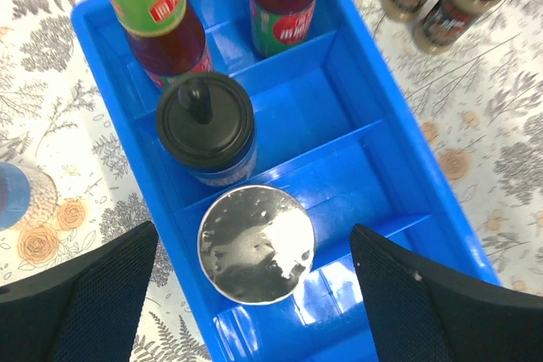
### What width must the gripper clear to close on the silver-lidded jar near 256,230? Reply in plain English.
Maybe 5.4 cm.

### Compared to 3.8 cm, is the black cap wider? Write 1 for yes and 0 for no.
1

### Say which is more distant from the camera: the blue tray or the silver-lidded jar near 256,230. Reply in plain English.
Probably the blue tray.

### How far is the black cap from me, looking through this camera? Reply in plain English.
Somewhere near 18.7 cm.

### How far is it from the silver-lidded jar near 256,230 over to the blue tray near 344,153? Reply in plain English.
Around 18.6 cm.

